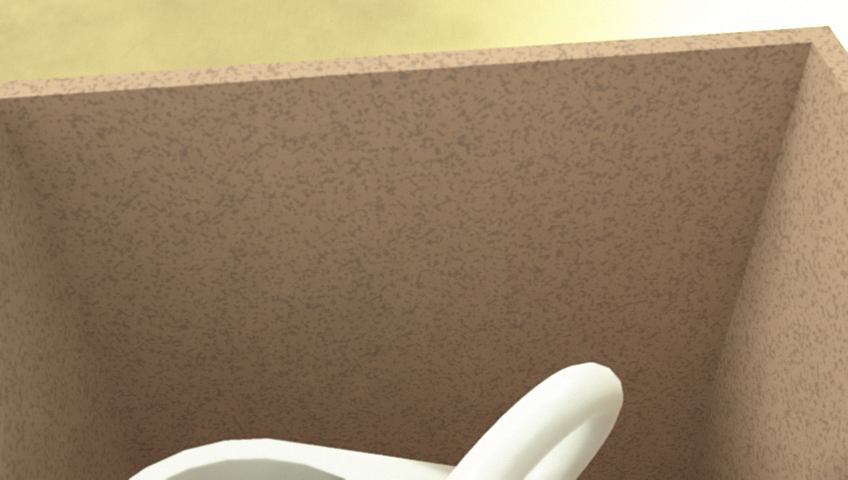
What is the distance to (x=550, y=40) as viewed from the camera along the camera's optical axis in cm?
62.9

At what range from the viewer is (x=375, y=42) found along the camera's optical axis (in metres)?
0.63

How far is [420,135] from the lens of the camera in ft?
0.79

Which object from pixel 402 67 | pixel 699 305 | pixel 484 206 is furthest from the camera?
pixel 699 305

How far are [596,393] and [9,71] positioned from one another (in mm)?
540

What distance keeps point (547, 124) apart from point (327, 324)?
89 mm

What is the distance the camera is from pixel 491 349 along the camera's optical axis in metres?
0.30

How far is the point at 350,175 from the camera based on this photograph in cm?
24.9

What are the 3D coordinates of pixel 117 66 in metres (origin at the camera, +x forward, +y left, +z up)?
(0.619, 0.189, 0.107)

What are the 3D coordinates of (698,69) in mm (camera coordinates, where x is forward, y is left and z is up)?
(236, -64, 40)

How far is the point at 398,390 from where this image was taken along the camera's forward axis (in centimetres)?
31.1

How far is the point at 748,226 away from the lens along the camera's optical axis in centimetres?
27.4

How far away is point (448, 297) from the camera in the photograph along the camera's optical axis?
0.929ft

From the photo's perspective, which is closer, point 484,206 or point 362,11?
point 484,206

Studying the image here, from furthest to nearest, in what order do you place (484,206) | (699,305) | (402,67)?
(699,305), (484,206), (402,67)

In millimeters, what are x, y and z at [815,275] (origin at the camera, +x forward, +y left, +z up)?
(241, -94, -9)

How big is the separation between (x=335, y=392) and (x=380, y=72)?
118mm

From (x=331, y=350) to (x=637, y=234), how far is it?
9.4 centimetres

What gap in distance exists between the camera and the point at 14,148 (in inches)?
9.21

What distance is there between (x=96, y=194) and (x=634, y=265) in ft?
0.47

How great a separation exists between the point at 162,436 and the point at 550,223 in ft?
0.47

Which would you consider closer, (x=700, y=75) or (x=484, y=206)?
(x=700, y=75)
